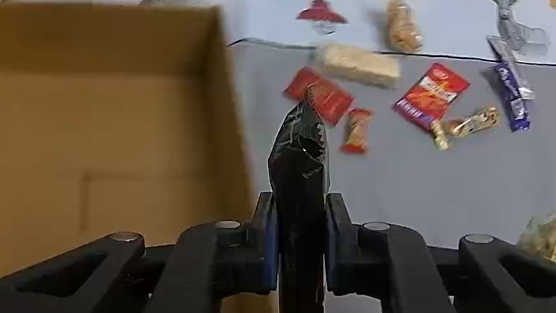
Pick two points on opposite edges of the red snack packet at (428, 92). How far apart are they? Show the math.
Actual size ≈ 5.5 cm
Opposite edges: (418, 82), (446, 109)
Size in the image = sqrt((446 - 418)^2 + (109 - 82)^2) = 39 px
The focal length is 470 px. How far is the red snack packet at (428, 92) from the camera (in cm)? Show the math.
Distance from the camera = focal length * actual size / size in the image = 470 * 5.5 / 39 = 66.3 cm
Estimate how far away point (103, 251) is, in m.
0.09
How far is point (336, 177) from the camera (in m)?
0.51
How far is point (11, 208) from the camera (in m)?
0.36
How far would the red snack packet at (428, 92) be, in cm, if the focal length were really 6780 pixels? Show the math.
Distance from the camera = focal length * actual size / size in the image = 6780 * 5.5 / 39 = 956.2 cm
